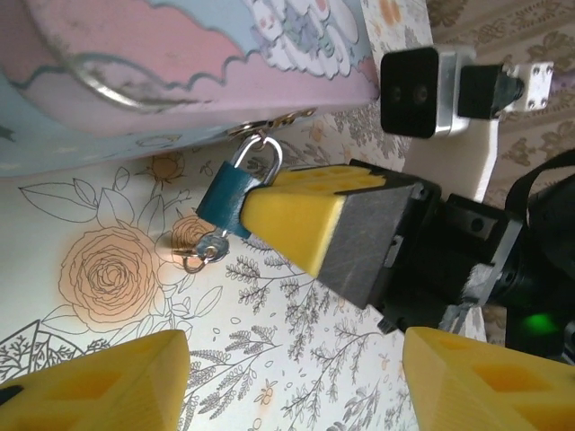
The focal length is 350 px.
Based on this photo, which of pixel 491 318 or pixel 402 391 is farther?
pixel 491 318

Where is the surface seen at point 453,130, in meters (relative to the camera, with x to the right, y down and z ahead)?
(0.075, -0.039, 0.160)

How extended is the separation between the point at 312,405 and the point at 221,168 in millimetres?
172

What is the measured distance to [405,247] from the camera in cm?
16.2

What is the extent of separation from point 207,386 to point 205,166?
109 mm

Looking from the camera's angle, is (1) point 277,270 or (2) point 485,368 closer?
(2) point 485,368

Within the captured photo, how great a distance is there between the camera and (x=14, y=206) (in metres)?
0.117

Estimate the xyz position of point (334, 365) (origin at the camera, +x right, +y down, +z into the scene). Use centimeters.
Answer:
(3.2, 10.7, 25.0)

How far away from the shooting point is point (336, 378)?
0.249m

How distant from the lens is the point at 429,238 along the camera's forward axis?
16.2cm

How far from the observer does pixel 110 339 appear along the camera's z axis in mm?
136

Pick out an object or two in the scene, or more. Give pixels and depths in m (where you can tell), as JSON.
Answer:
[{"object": "shackle", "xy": [263, 154]}, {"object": "key", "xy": [212, 244], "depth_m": 0.144}, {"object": "flowered table", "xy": [269, 296], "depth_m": 0.208}, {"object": "pastel tin", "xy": [180, 63]}, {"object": "padlock", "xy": [223, 199], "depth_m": 0.135}]

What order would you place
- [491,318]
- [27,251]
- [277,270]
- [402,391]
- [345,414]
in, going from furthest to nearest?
[491,318], [402,391], [345,414], [277,270], [27,251]

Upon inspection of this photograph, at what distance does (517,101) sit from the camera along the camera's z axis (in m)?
0.151

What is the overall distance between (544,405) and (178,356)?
2.97 inches

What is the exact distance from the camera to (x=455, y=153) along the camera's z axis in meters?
0.170

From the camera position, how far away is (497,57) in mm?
588

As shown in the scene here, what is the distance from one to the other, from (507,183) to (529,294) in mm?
477
